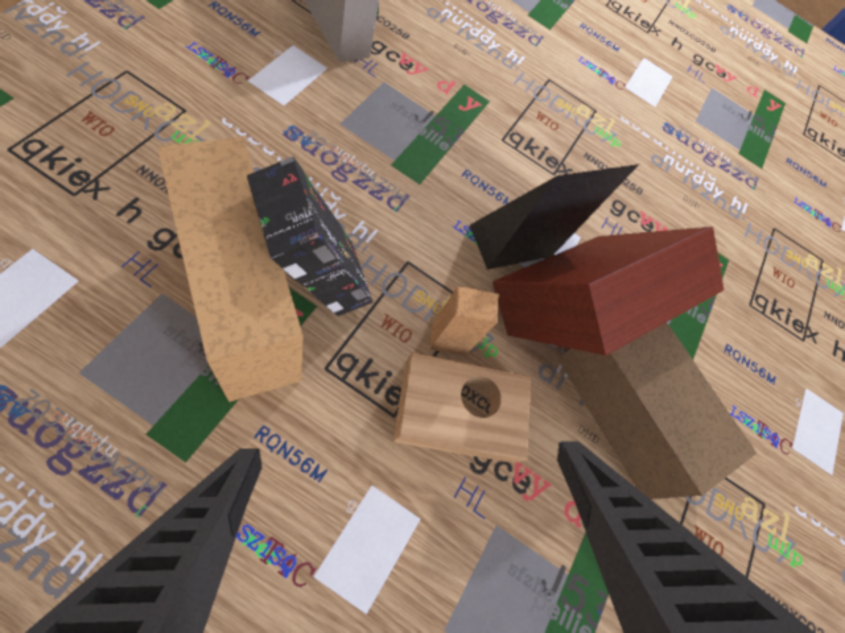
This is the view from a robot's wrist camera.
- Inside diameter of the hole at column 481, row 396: 0.9 inches
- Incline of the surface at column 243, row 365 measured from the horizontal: 90 degrees
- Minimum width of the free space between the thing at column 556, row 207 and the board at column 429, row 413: 2.8 inches
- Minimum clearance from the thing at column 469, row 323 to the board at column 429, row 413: 0.4 inches
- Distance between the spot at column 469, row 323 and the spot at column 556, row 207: 3.1 inches
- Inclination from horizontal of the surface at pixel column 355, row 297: 90 degrees
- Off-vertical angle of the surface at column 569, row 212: 0 degrees
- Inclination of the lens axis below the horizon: 64 degrees
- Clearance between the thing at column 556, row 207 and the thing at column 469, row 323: 1.8 inches
